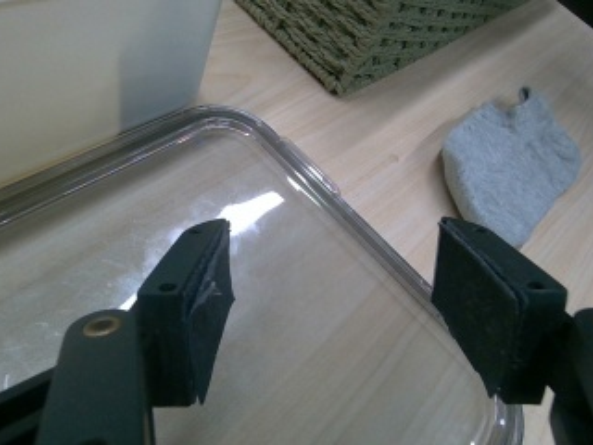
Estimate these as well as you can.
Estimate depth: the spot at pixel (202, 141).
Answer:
7.5 in
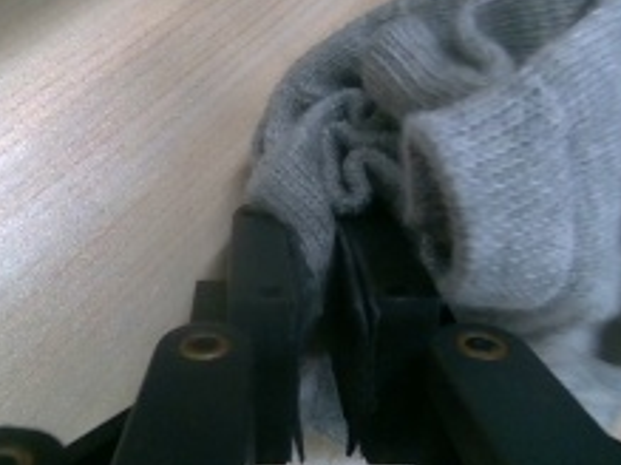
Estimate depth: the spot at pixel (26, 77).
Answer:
4.0 in
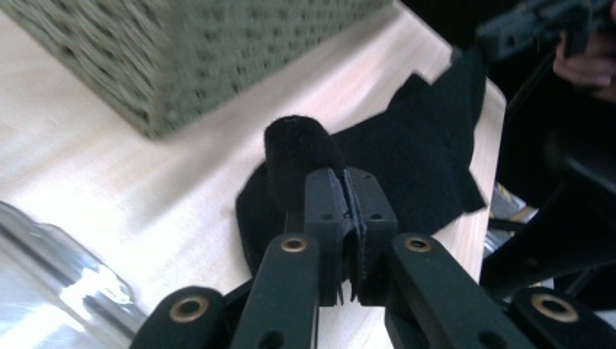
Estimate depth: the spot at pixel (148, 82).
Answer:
5.0 in
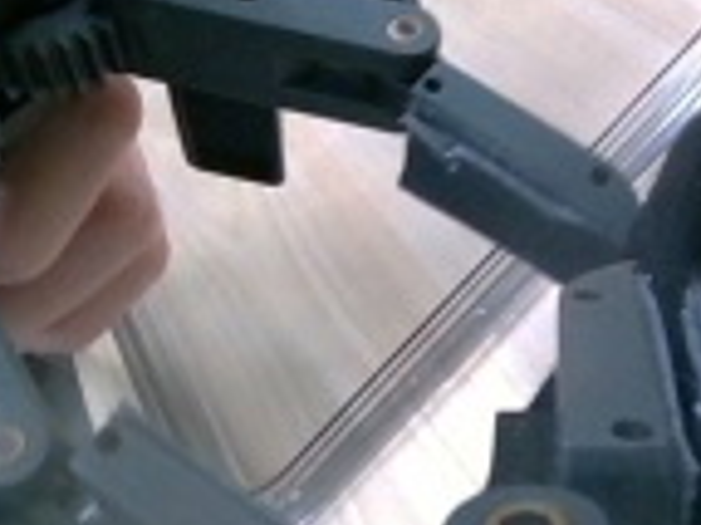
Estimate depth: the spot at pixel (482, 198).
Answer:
6.2 in
